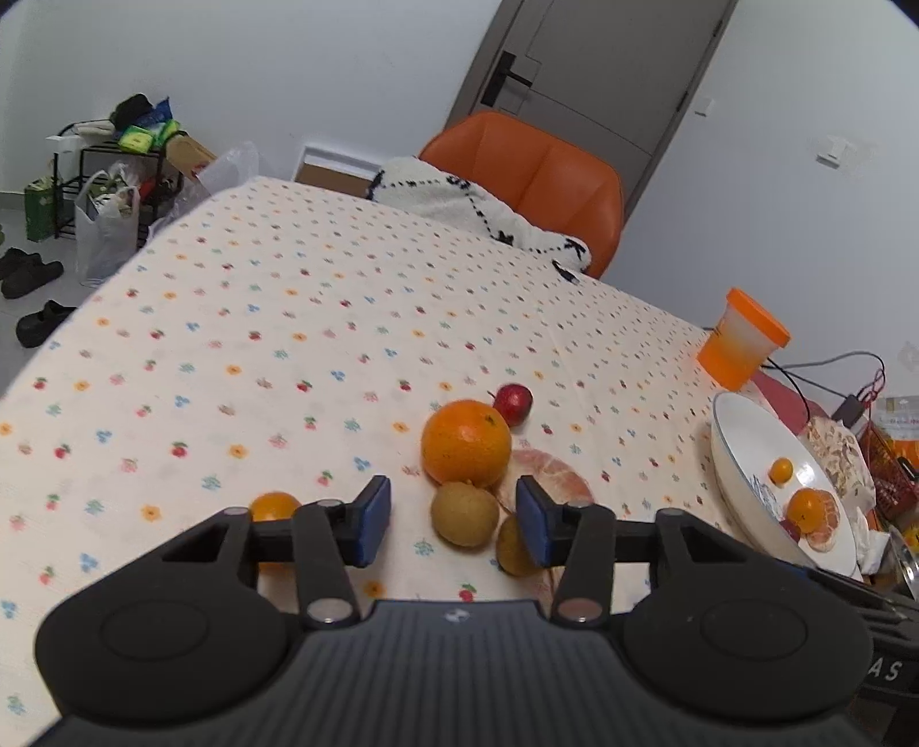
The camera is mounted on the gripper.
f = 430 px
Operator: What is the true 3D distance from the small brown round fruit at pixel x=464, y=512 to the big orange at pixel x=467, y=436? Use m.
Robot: 0.033 m
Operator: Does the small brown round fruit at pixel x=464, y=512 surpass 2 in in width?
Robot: No
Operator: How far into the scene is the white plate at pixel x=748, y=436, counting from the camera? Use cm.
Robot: 33.6 cm
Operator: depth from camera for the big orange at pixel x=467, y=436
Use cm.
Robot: 17.6 cm
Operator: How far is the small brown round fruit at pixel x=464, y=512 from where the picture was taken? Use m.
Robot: 0.157 m
